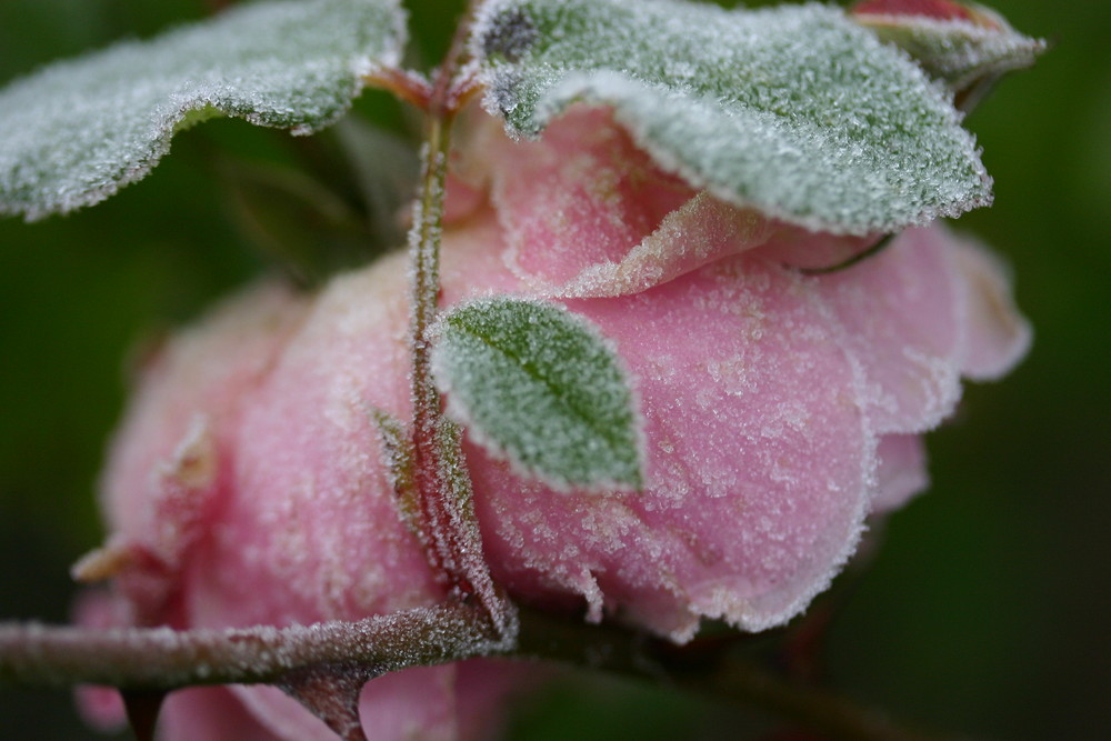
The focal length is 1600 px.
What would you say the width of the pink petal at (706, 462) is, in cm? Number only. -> 3
